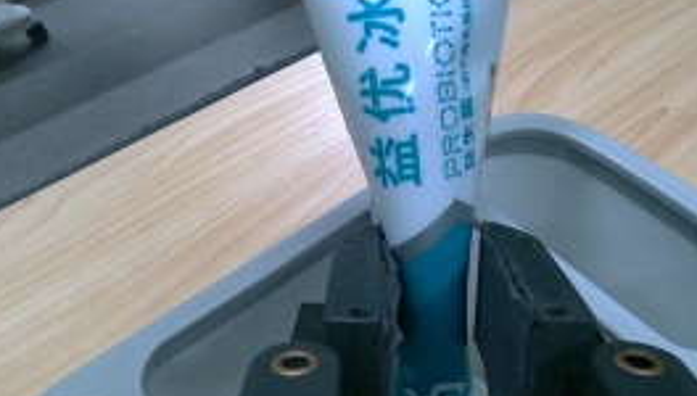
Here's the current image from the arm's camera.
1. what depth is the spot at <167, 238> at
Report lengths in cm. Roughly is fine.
28 centimeters
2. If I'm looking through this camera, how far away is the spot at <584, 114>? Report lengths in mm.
308 millimeters
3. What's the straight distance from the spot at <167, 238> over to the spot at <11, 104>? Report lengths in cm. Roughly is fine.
146 centimeters
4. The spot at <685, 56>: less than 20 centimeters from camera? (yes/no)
no
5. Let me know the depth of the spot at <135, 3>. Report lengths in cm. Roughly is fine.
180 centimeters
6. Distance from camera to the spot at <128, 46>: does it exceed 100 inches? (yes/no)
no
